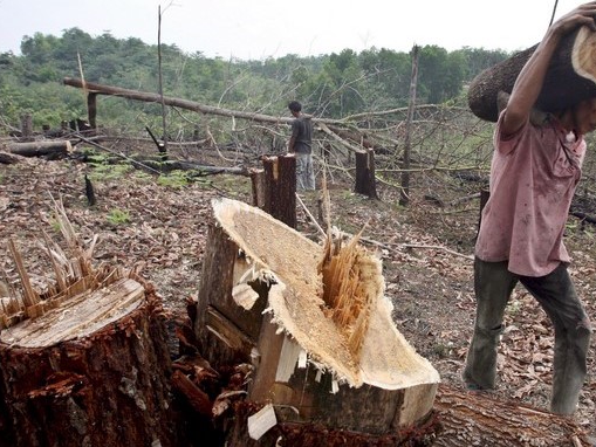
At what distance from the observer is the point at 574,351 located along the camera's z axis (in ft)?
7.82

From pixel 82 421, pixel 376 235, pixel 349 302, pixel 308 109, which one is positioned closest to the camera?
pixel 82 421

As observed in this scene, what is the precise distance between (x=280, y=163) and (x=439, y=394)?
2904 millimetres

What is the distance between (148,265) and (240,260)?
11.4ft

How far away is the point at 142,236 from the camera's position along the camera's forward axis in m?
5.60

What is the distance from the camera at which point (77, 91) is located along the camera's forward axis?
89.0 ft

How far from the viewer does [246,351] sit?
64.0 inches

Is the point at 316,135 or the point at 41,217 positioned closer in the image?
the point at 41,217

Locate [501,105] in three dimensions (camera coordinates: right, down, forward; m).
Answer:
(1.02, -0.59, 2.39)

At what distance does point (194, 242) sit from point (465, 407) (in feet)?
13.6

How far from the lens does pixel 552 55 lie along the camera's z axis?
1980 mm

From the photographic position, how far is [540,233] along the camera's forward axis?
2.26 meters

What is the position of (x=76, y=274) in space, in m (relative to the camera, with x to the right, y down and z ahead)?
(-0.72, 0.17, 1.68)

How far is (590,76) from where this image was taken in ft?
6.53

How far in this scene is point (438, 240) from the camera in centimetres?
719

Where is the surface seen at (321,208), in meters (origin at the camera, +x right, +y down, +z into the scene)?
(0.31, -0.19, 6.32)

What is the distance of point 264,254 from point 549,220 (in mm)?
1424

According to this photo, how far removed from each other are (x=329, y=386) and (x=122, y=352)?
2.00 feet

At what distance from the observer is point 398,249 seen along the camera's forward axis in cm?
648

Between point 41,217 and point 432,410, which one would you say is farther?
point 41,217

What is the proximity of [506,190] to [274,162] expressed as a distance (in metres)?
2.51

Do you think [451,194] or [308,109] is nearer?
[451,194]

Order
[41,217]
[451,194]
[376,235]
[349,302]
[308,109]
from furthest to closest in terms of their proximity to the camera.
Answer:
[308,109], [451,194], [376,235], [41,217], [349,302]
